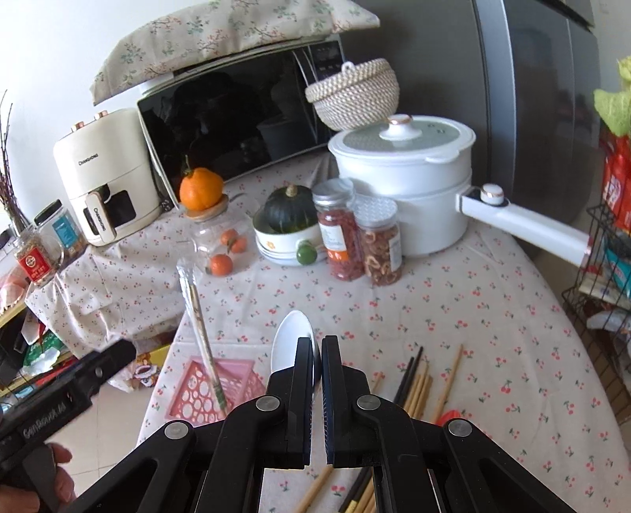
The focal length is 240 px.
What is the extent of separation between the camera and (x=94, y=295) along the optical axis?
557 mm

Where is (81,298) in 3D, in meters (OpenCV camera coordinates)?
(-0.579, 0.080, 0.541)

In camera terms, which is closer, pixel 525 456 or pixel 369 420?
pixel 369 420

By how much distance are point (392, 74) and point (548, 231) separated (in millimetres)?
361

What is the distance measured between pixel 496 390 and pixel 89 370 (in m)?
0.371

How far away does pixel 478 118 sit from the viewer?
1.627 feet

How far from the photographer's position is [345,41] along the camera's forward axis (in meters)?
0.591

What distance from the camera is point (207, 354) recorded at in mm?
254

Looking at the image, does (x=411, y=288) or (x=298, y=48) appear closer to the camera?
(x=411, y=288)

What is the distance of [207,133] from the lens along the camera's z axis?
51.5 cm

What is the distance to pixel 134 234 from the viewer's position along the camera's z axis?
0.587 m

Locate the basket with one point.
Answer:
(201,387)

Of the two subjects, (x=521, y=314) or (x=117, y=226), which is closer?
(x=521, y=314)

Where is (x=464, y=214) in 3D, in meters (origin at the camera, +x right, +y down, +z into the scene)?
(0.233, -0.081, 0.415)

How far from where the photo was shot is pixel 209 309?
0.465 meters

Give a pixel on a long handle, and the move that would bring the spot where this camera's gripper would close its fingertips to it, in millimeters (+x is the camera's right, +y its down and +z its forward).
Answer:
[532,225], offset (276, -87, 170)

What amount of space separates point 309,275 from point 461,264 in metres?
0.246

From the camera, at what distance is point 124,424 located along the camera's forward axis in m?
0.619

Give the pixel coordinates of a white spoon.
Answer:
(290,339)

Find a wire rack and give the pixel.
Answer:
(603,292)

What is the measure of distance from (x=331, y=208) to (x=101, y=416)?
92.8cm
